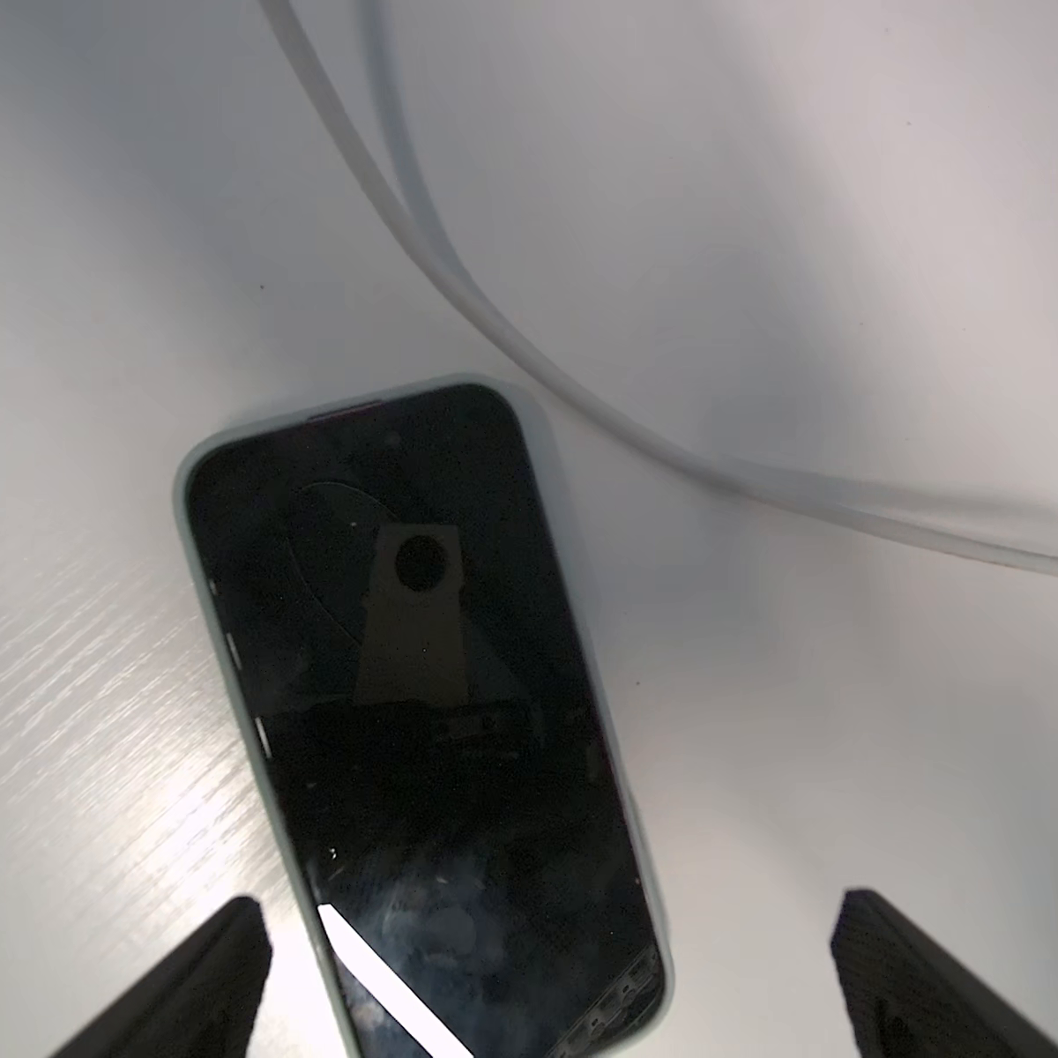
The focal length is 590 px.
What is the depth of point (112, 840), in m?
0.12
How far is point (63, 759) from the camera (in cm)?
11.7
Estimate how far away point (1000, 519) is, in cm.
16.9
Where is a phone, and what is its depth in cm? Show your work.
Position in the image: (379, 578)
Endpoints: (265, 785), (594, 691)
Size in the image = √((594 - 265)² + (785 - 691)²) = 342 px
Physical size ≈ 7.0 cm
Distance = focal length · physical size / size in the image = 590 · 7.0 / 342 = 12.1 cm
